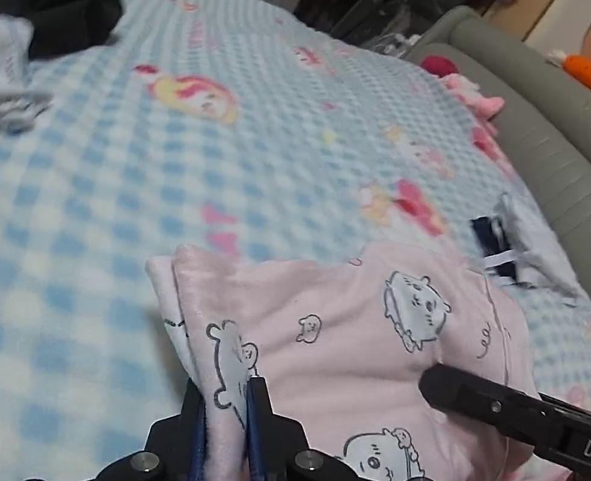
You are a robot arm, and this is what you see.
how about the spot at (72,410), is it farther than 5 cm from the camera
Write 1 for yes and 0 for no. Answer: 1
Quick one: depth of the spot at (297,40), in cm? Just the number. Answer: 92.5
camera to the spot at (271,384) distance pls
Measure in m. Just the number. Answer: 0.130
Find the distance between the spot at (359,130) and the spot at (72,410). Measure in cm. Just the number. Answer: 59.2
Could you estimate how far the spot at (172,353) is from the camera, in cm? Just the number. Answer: 14.7
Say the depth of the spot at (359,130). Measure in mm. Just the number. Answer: 607
